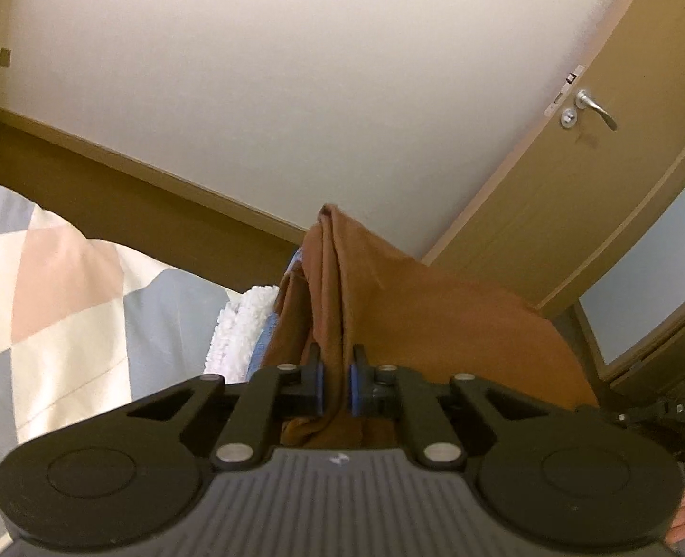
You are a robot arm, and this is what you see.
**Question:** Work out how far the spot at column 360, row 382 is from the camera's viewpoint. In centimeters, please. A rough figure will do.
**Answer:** Roughly 11 centimeters from the viewpoint.

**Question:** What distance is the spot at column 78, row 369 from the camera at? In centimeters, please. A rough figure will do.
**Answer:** 25 centimeters or so.

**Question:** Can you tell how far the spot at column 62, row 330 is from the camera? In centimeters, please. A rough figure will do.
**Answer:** Depth: 25 centimeters.

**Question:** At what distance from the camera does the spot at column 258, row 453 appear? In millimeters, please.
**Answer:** 62 millimeters or so.

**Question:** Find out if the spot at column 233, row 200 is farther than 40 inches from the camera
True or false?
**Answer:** true

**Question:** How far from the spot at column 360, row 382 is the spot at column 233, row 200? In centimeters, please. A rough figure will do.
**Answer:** My estimate is 134 centimeters.

